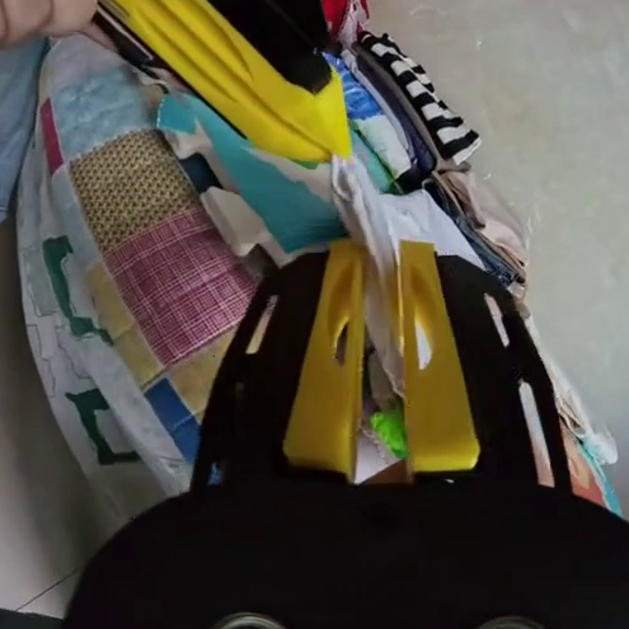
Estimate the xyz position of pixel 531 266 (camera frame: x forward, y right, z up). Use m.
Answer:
(1.369, 0.953, 0.188)

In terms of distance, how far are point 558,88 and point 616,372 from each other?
1388 millimetres

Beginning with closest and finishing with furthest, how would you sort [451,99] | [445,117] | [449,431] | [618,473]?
[449,431]
[445,117]
[451,99]
[618,473]

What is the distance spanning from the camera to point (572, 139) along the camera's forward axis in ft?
3.53

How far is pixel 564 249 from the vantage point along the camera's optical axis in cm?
127.2

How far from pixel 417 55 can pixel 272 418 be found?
1.67 metres

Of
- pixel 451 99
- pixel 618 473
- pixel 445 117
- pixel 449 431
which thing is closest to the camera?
pixel 449 431

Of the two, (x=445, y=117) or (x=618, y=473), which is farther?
(x=618, y=473)

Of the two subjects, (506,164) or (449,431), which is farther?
(506,164)

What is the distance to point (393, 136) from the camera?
3.373ft

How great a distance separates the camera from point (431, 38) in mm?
1168

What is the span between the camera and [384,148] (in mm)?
1034

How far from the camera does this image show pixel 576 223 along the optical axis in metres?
1.21

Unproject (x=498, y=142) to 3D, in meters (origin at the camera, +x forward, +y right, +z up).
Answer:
(1.234, 0.761, 0.706)

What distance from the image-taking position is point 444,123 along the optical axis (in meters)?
0.99

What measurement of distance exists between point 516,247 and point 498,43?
91.2cm

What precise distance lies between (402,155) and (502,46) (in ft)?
2.49

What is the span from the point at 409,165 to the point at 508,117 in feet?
1.99

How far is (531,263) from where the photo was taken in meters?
1.37

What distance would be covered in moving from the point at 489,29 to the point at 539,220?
87.0 centimetres

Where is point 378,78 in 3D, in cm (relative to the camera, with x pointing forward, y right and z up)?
(98.6, 18.6, 76.9)

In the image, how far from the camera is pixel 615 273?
1.19m
